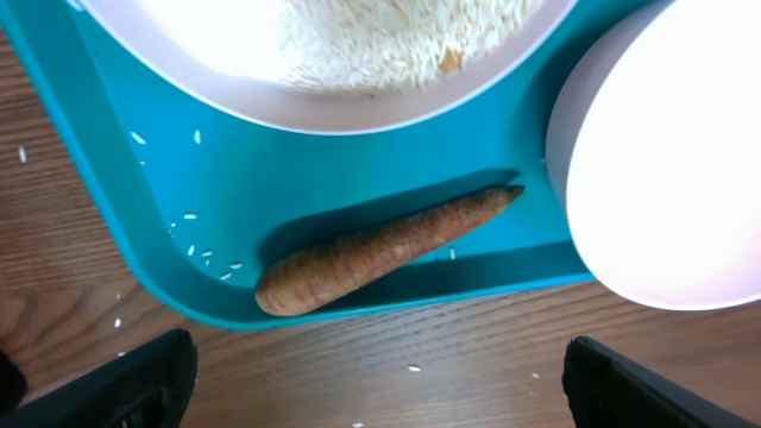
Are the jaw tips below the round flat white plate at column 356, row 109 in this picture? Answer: Yes.
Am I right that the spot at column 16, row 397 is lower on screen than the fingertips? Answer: Yes.
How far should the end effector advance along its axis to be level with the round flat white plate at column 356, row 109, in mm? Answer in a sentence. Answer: For the fingertips to be even with the round flat white plate at column 356, row 109, the arm must advance 78 mm.
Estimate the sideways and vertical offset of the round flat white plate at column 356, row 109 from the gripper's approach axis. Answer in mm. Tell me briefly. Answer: Shift 9 mm left and 44 mm up.
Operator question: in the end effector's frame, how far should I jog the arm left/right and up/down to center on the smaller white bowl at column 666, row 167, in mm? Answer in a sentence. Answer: It's 118 mm right and 21 mm up in the gripper's frame.
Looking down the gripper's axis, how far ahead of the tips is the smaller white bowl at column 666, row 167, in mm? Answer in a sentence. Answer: In the gripper's forward direction, the gap from the tips to the smaller white bowl at column 666, row 167 measures 79 mm.
